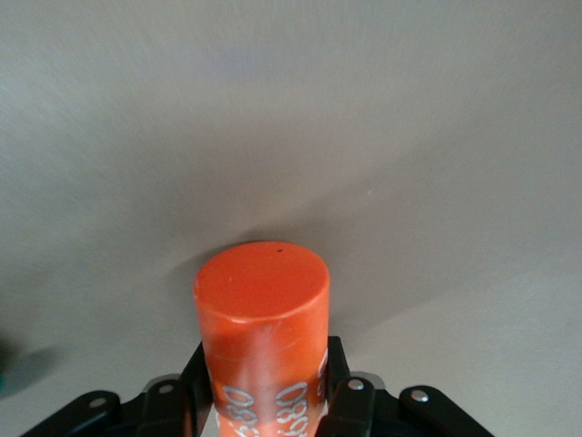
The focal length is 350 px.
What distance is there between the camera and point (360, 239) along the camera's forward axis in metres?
0.151

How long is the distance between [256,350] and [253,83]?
0.281ft

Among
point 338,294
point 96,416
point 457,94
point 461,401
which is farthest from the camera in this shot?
point 461,401

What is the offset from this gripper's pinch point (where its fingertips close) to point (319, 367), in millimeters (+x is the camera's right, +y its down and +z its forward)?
(19, -12, -43)

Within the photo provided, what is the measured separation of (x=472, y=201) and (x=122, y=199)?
14.2 centimetres

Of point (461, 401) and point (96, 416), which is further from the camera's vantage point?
point (461, 401)

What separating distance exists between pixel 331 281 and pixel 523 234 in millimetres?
93

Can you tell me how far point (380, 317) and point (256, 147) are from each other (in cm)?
10.2

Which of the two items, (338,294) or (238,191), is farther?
(338,294)

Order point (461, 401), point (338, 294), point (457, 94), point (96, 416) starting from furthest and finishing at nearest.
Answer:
point (461, 401) > point (338, 294) > point (457, 94) > point (96, 416)

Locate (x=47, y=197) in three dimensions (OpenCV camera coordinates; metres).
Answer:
(-0.087, -0.009, 0.124)

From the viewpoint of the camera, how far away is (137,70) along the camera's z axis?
11.2 cm

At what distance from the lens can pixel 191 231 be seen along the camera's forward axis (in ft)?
0.453

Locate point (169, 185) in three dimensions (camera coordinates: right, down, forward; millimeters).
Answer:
(-45, -14, 129)

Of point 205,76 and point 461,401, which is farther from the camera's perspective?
point 461,401

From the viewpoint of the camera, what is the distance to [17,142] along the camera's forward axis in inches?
4.54

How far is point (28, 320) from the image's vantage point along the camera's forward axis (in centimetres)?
14.4

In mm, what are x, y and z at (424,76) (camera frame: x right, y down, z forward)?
(47, -53, 126)

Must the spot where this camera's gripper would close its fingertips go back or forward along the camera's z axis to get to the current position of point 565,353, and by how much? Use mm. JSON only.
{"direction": "forward", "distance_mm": 43}

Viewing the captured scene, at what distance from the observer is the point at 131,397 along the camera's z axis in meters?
0.170

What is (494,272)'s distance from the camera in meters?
0.171

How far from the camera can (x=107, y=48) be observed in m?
0.108

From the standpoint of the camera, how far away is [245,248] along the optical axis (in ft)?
0.441

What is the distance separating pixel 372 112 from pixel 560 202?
0.335ft

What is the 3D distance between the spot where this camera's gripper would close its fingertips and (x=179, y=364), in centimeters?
4.4

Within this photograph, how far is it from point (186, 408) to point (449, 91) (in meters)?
0.141

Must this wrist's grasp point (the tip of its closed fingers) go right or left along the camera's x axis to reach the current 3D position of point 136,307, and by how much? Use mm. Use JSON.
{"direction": "left", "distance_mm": 56}
